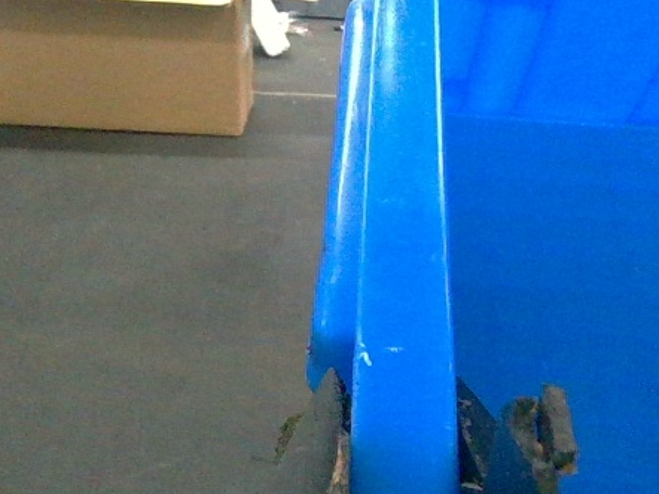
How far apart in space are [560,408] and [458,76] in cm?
23.1

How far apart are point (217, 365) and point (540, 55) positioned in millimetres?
404

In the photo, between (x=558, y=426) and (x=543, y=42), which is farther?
(x=543, y=42)

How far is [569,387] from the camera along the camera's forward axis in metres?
0.249

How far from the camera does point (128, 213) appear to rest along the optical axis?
0.882m

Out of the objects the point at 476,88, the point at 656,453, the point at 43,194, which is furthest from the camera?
the point at 43,194

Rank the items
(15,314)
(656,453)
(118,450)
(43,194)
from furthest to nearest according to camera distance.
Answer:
(43,194)
(15,314)
(118,450)
(656,453)

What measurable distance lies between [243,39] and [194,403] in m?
0.771

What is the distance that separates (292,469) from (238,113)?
1.114m

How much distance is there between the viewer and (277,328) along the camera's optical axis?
623 millimetres

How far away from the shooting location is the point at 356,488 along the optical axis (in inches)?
2.96

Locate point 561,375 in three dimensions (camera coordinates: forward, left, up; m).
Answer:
(0.252, -0.098, -0.054)

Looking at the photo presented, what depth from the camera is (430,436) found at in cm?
7.9

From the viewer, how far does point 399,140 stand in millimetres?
112

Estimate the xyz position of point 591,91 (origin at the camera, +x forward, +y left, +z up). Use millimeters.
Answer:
(289, -127, 75)

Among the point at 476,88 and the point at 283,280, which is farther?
the point at 283,280

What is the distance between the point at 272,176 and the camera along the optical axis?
94.5 centimetres

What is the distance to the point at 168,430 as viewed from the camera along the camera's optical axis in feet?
1.593

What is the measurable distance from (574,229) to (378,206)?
0.221 m

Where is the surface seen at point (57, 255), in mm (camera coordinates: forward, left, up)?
(752, 337, -10)

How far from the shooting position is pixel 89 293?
26.59 inches

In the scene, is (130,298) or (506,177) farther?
(130,298)

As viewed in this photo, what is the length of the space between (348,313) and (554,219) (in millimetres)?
225
